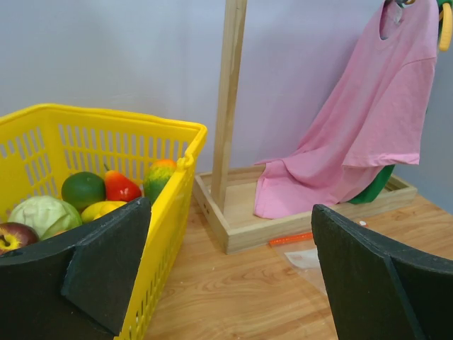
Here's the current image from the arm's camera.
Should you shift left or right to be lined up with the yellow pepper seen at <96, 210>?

My answer: left.

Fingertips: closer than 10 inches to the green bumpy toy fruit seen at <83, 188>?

No

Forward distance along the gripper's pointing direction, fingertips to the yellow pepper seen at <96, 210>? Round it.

16 centimetres ahead.

